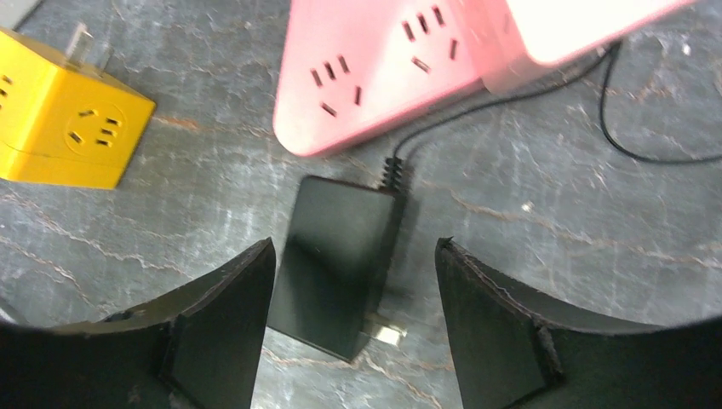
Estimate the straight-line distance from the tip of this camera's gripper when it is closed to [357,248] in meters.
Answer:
0.002

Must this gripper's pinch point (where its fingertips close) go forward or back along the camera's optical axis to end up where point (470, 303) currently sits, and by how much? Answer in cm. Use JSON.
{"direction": "back", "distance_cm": 4.6}

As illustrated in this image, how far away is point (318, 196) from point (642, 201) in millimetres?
136

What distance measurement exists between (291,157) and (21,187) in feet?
0.640

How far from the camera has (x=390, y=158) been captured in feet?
0.564

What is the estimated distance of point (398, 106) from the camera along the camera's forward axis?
150 millimetres

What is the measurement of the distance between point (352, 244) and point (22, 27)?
278 mm

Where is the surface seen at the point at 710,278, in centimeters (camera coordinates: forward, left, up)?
(14.6, -14.1, -2.9)

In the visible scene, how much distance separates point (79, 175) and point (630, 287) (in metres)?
0.271

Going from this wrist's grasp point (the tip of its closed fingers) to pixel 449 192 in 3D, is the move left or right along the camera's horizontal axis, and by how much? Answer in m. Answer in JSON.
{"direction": "right", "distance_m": 0.044}

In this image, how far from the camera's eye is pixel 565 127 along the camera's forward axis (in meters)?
0.161

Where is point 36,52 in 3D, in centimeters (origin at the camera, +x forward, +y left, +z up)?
(16.5, 14.6, 6.9)

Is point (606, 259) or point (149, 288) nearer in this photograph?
point (606, 259)

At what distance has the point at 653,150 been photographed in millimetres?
153

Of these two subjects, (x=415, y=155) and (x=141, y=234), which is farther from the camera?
(x=141, y=234)

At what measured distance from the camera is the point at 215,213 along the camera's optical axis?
0.204m

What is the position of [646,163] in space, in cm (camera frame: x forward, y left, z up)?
(15.3, -12.1, 1.8)

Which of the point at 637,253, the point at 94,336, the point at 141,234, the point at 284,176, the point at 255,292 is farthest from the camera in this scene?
the point at 141,234

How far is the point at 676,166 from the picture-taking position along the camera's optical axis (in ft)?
0.494

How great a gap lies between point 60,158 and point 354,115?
0.492 ft

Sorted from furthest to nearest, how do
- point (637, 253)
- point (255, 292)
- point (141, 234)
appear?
point (141, 234) → point (637, 253) → point (255, 292)

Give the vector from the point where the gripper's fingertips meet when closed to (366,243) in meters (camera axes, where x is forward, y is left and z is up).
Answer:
(0.000, -0.005, 0.002)

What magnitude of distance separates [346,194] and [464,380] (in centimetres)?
8.1

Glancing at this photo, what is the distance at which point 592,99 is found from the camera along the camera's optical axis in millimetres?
159

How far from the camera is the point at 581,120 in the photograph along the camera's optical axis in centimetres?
16.0

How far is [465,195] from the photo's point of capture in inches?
6.74

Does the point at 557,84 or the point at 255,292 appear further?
the point at 557,84
